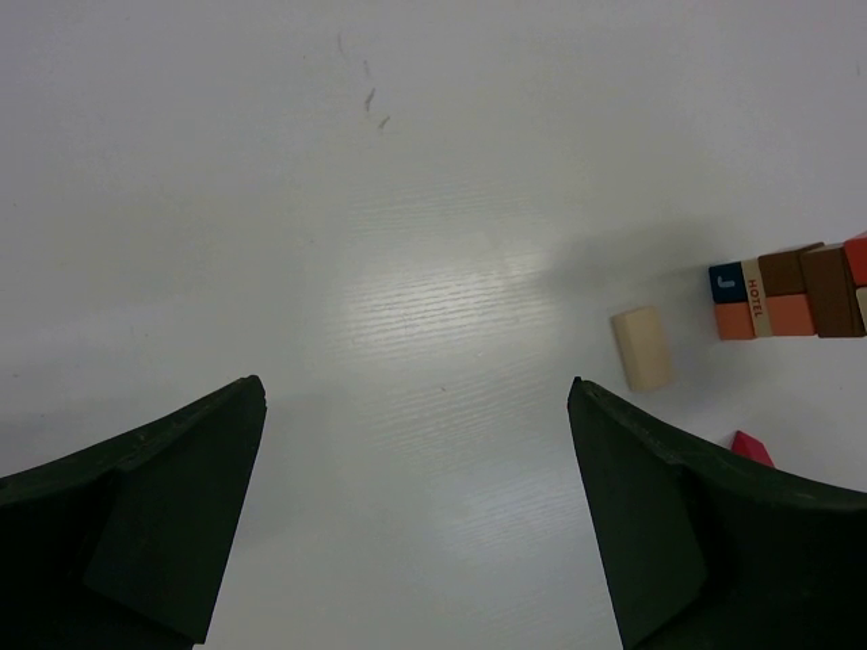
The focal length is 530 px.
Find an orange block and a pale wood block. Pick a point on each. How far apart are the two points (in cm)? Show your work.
Orange block: pixel (790, 310), depth ≈ 37.3 cm
Pale wood block: pixel (640, 332), depth ≈ 39.0 cm
Difference in the image plane ≈ 10.2 cm
Depth difference = 39.0 − 37.3 = 1.7 cm
Distance = √(difference in the image plane² + depth difference²) = √(10.2² + 1.7²) = 10.3 cm
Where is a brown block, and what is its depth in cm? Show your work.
Position in the image: (829, 283)
Edge pixels: (821, 248), (841, 336)
Apparent size = √((841 − 821)² + (336 − 248)²) = 90 px
True size ≈ 5.9 cm
Depth = focal length × true size / apparent size = 530 × 5.9 / 90 = 34.7 cm
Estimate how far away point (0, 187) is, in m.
0.281
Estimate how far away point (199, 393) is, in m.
0.307
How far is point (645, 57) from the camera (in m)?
0.419
